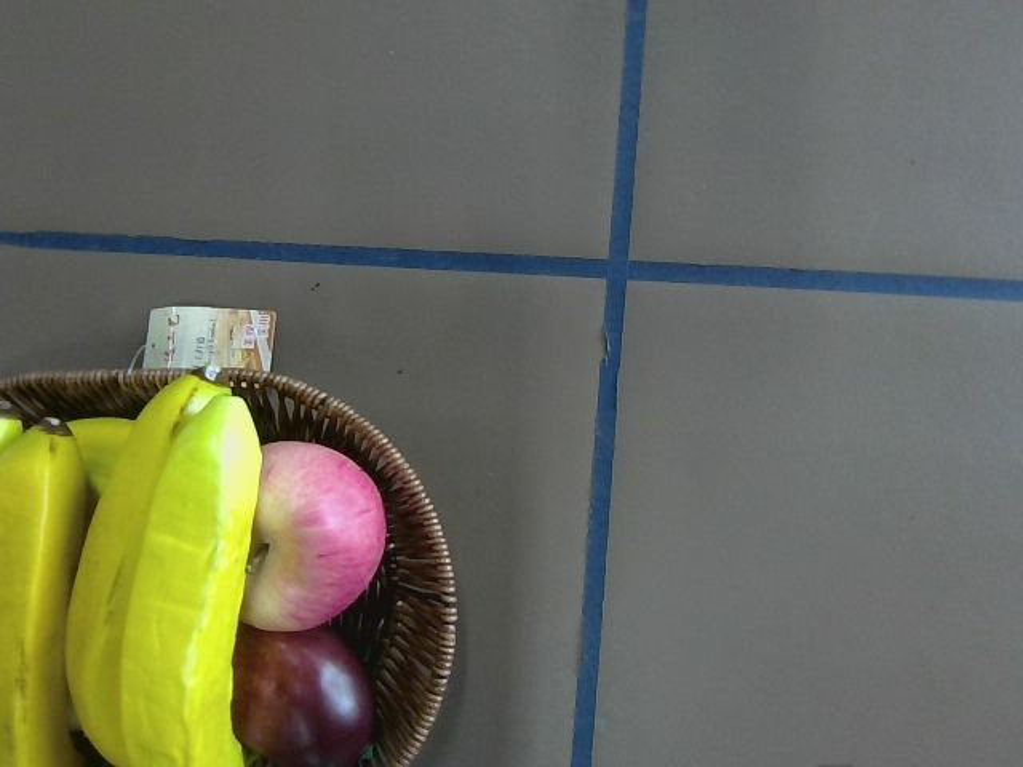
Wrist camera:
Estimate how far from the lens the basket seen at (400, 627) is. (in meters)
0.372

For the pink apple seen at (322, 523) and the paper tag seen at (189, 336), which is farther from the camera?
paper tag

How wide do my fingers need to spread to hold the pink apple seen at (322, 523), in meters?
0.056

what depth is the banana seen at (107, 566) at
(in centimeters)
29.5

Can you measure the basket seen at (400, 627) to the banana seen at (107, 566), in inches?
5.5

